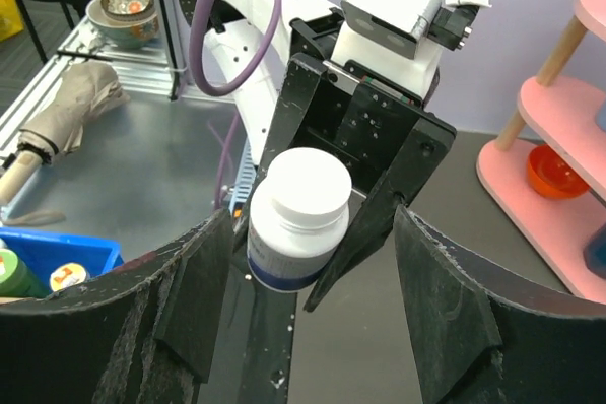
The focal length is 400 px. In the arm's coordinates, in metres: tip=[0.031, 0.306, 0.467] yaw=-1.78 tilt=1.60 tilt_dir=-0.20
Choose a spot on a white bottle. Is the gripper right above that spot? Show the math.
White bottle: at (298, 205)
Where the gripper would land: below the picture
Gap right in the picture ≈ -0.005 m
Gap up in the picture ≈ 0.015 m
Picture right, in the arm's axes = (cos(yaw), sin(yaw)) = (cos(-1.78), sin(-1.78)) = (-0.208, -0.978)
Picture up, in the arm's axes = (-sin(yaw), cos(yaw)) = (0.978, -0.208)
Move = gap right × picture right + gap up × picture up = -0.005 × (-0.208, -0.978) + 0.015 × (0.978, -0.208) = (0.016, 0.002) m
New position = tip + move = (0.031, 0.306) + (0.016, 0.002) = (0.047, 0.308) m
Length of the move = √(0.016² + 0.002²) = 0.016 m
Lined up (within 0.02 m)? 0.016 < 0.02, so yes
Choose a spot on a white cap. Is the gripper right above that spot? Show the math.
White cap: at (310, 183)
Where the gripper would land: below the picture
Gap right in the picture ≈ -0.001 m
Gap up in the picture ≈ 0.027 m
Picture right, in the arm's axes = (cos(yaw), sin(yaw)) = (cos(-1.78), sin(-1.78)) = (-0.208, -0.978)
Picture up, in the arm's axes = (-sin(yaw), cos(yaw)) = (0.978, -0.208)
Move = gap right × picture right + gap up × picture up = -0.001 × (-0.208, -0.978) + 0.027 × (0.978, -0.208) = (0.027, -0.005) m
New position = tip + move = (0.031, 0.306) + (0.027, -0.005) = (0.058, 0.301) m
Length of the move = √(0.027² + (-0.005)²) = 0.027 m
Lined up (within 0.02 m)? 0.027 ≥ 0.02, so no
